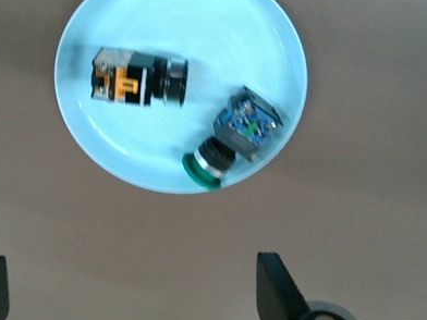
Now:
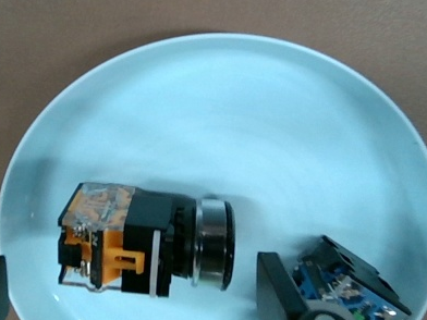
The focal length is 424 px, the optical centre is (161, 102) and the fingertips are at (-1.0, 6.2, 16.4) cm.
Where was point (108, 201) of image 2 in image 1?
[118, 56]
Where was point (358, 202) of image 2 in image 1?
[263, 66]
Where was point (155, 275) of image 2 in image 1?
[143, 94]
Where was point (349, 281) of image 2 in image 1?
[250, 105]
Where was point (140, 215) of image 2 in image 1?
[136, 62]
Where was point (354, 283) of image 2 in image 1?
[253, 106]
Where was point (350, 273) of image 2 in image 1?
[251, 101]
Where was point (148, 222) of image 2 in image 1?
[141, 64]
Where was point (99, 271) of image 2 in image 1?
[113, 91]
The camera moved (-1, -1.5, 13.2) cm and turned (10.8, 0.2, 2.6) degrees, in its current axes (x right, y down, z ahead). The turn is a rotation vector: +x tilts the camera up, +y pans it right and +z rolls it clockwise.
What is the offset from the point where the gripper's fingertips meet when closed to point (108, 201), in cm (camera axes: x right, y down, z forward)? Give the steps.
In image 1: (118, 56)
Lens distortion: small
Corrected for the turn = (118, 56) rotated by (-10.8, -0.2, -2.6) degrees = (116, 138)
Disparity in y = 138 − 201 = -63 px
Pixels from centre = 138 − 102 = 36 px
Depth = (focal length × move down − pixels from centre × move ahead) / disparity = (424 × (-1.5) − 36 × 13.2) / (-63) = (-636 − 475.2) / (-63) = -1111.2 / (-63) = 17.6 cm
Right of the camera = (x − centre x) × depth / focal length = (108 − 161) × 17.6 / 424 = -2.2 cm
Down from the camera = (y − centre y) × depth / focal length = (201 − 102) × 17.6 / 424 = 4.1 cm
From the fingertips = (right, down, depth) − fingertips = (-2.2, 4.1, 17.6) − (-1.0, 6.2, 16.4) = (-1.2, -2.1, 1.2) cm
Between the fingers? no
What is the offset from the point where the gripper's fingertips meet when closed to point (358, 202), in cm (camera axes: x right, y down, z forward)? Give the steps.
In image 1: (263, 66)
Lens distortion: small
Corrected for the turn = (263, 66) rotated by (-10.8, -0.2, -2.6) degrees = (262, 142)
Disparity in x = 262 − 358 = -96 px
Pixels from centre = 262 − 161 = 101 px
Depth = (focal length × move right − pixels from centre × move ahead) / disparity = (424 × (-1) − 101 × 13.2) / (-96) = (-424 − 1333.2) / (-96) = -1757.2 / (-96) = 18.3 cm
Right of the camera = (x − centre x) × depth / focal length = (358 − 161) × 18.3 / 424 = 8.5 cm
Down from the camera = (y − centre y) × depth / focal length = (202 − 102) × 18.3 / 424 = 4.3 cm
From the fingertips = (right, down, depth) − fingertips = (8.5, 4.3, 18.3) − (-1.0, 6.2, 16.4) = (9.5, -1.9, 1.9) cm
Between the fingers? no
